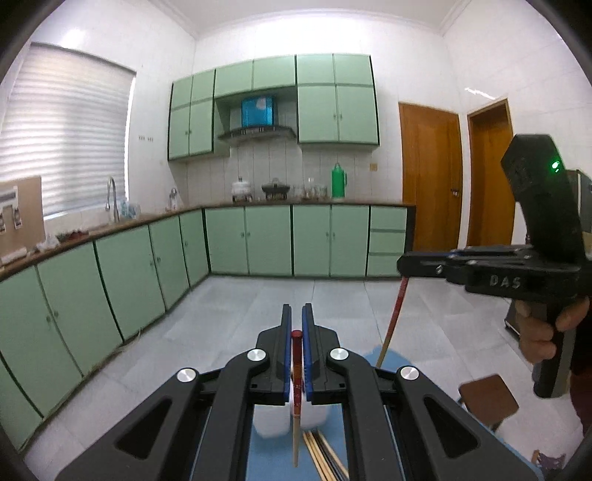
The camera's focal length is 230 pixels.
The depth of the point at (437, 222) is 2.44 metres.
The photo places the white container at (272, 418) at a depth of 0.29 metres.
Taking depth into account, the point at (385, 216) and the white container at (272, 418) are 1.99 metres apart.
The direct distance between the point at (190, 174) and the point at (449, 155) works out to 3.35 metres.
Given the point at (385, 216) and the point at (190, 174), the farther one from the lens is the point at (190, 174).
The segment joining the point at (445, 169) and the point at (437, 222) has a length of 0.69 metres.
